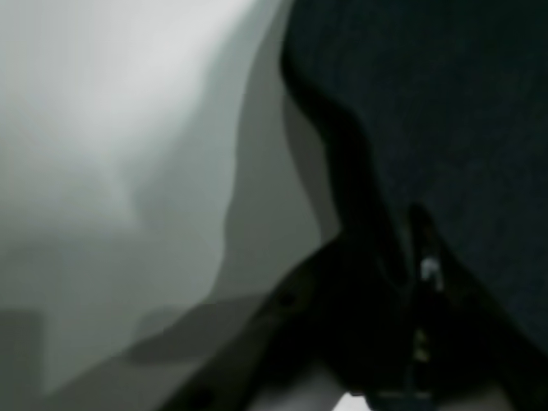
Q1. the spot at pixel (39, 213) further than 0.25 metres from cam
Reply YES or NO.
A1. NO

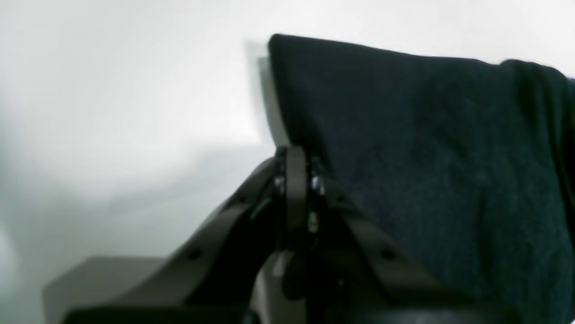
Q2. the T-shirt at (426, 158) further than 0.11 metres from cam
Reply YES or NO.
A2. YES

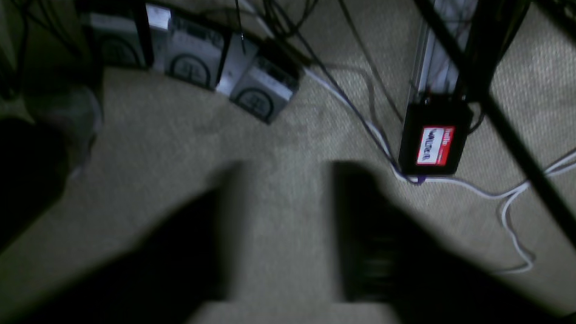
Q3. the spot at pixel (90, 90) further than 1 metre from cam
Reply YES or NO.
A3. NO

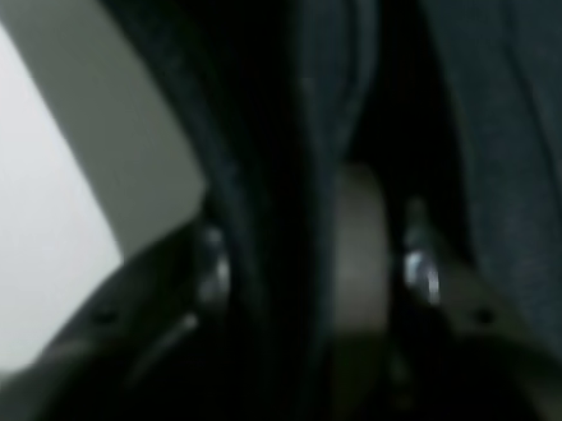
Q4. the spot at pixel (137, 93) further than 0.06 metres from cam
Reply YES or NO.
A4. YES

